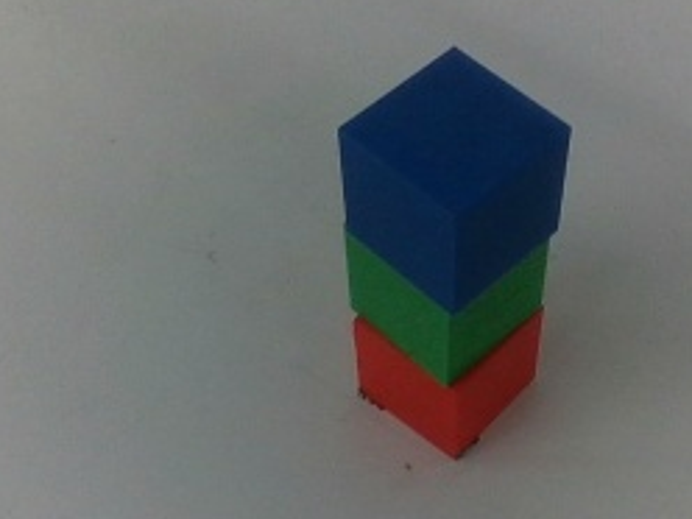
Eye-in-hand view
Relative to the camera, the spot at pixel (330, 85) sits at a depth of 58.6 centimeters.
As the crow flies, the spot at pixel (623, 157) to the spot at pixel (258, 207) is 16.1 centimeters.
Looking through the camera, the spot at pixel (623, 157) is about 55.3 centimeters away.
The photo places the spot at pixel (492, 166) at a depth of 36.2 centimeters.
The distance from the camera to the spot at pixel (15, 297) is 52.3 centimeters.
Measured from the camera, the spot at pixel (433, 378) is 43.2 centimeters away.
